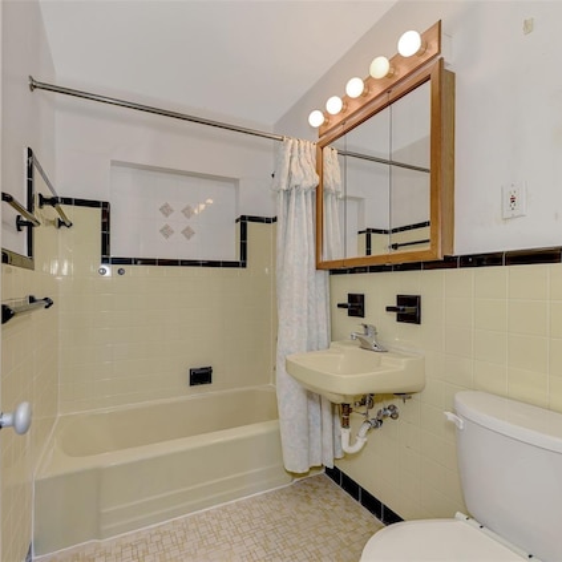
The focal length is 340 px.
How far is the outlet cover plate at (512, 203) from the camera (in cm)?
105.9
